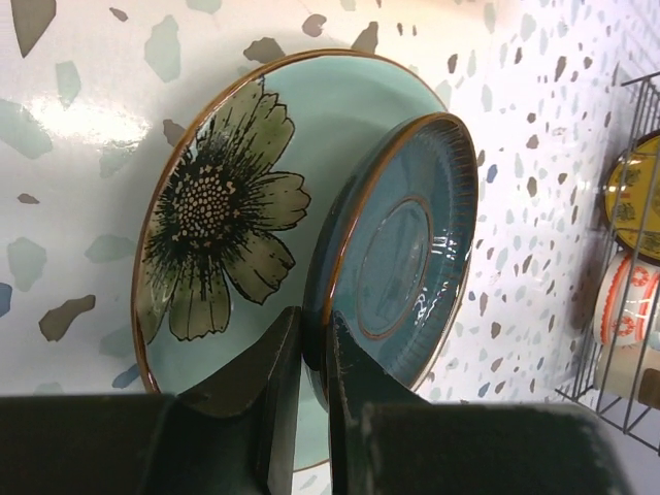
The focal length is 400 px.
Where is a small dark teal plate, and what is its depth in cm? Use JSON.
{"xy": [397, 253], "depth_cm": 19.6}
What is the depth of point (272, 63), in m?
0.143
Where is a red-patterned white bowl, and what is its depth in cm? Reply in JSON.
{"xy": [630, 304], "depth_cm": 42.2}
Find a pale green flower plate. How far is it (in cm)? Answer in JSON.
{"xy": [211, 206], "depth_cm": 15.1}
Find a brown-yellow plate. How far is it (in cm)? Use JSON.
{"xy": [633, 206], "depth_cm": 43.7}
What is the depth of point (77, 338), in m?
0.141
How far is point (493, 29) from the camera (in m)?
0.265
